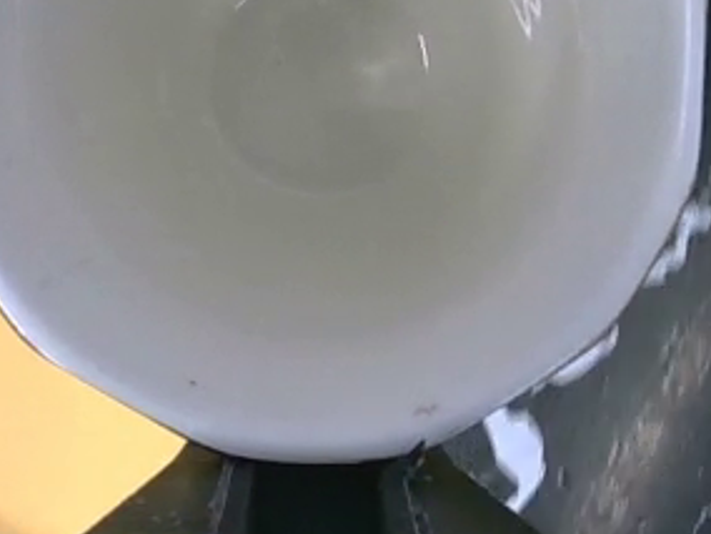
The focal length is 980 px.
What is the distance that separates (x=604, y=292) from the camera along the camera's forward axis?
0.331 ft

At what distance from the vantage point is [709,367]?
23.2cm

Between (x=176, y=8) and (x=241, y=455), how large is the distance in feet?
0.179

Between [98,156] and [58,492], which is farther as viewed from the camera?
[58,492]

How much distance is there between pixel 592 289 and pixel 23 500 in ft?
0.628

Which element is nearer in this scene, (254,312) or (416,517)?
(416,517)

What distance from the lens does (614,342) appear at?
231 mm

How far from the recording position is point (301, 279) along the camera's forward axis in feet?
0.384

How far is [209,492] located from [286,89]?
0.179 feet

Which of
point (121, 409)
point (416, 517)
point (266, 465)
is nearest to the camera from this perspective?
point (416, 517)

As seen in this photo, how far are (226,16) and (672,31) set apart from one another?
5.5cm

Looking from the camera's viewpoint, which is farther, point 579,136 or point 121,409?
point 121,409

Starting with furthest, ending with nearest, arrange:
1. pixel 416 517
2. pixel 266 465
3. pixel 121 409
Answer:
1. pixel 121 409
2. pixel 266 465
3. pixel 416 517

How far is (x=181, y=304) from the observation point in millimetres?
112

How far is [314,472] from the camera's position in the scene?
113 mm

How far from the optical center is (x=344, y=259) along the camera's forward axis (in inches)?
4.69

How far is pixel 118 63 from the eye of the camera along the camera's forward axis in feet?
0.378

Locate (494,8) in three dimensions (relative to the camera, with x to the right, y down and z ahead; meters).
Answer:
(0.016, -0.030, 0.116)

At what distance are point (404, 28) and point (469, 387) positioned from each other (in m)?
0.048

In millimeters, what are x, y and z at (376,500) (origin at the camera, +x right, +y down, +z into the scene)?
(2, 25, 103)

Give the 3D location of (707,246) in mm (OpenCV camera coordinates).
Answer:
(79, -4, 223)

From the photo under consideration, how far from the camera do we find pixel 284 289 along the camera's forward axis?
11.6cm
